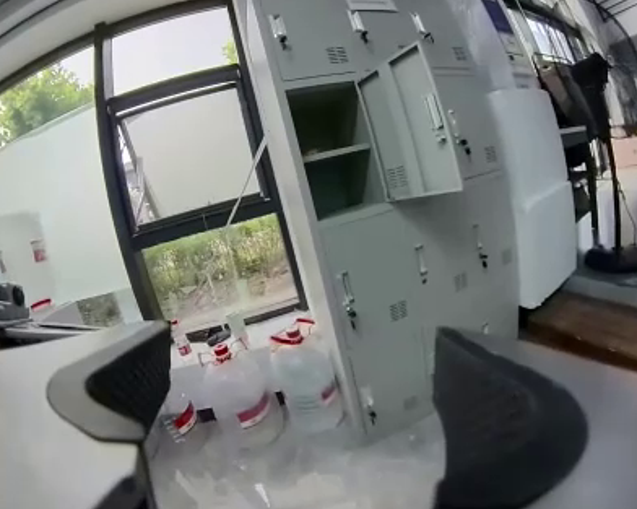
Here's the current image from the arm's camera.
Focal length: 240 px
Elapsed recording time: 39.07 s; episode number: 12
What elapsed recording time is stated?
The stated elapsed recording time is 39.07 s.
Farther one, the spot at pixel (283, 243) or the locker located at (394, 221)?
spot at pixel (283, 243)
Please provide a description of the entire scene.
The photograph shows an indoor space with a bank of grey metal lockers beside a dark-framed window, through which greenery is visible. Several large clear plastic bottles with red caps stand below the window, and one locker door is open. Two dark gripper fingers extend into the foreground.
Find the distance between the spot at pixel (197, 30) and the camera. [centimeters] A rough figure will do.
108
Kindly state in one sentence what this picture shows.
The picture shows a tilted view of a room containing grey metal lockers, a window and large clear plastic bottles, with dark gripper fingers in the foreground.
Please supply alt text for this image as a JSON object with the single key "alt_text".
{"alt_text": "Grey metal lockers, one with its door open, beside a window and large clear bottles with red caps"}
